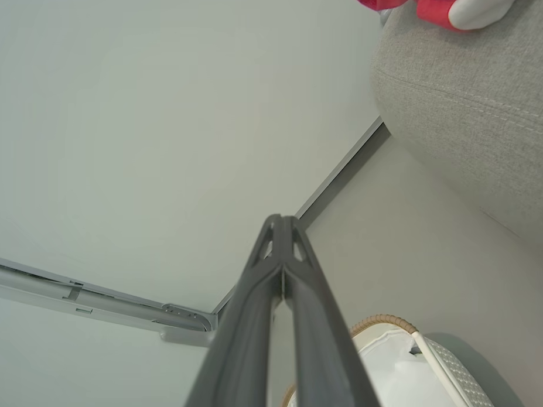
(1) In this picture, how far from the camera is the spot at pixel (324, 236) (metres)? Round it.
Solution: 0.79 m.
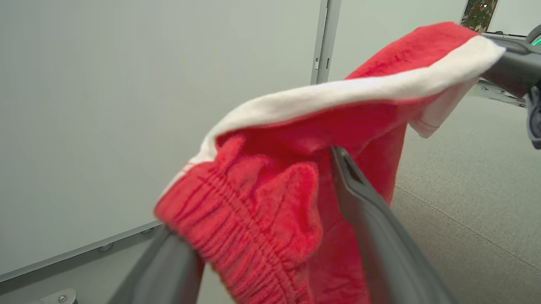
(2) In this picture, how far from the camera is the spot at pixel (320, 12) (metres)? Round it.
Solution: 0.65 m.
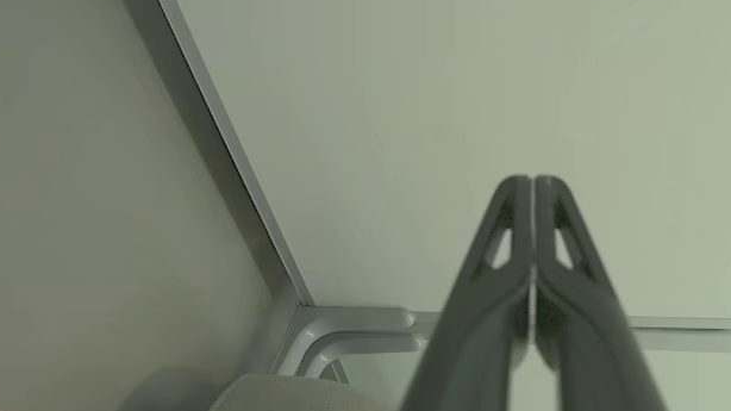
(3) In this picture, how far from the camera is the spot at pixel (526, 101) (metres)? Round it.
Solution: 0.62 m.
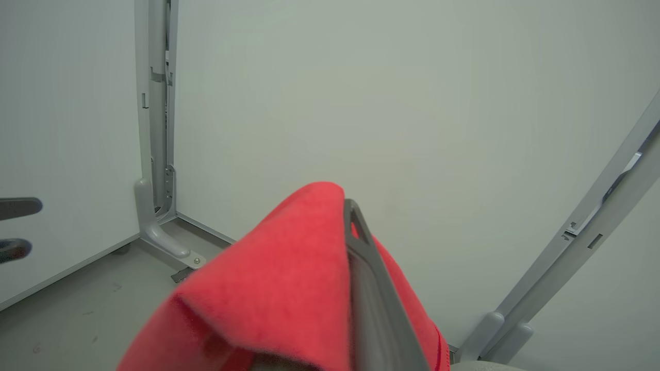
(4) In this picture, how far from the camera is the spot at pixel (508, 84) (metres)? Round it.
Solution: 0.44 m.
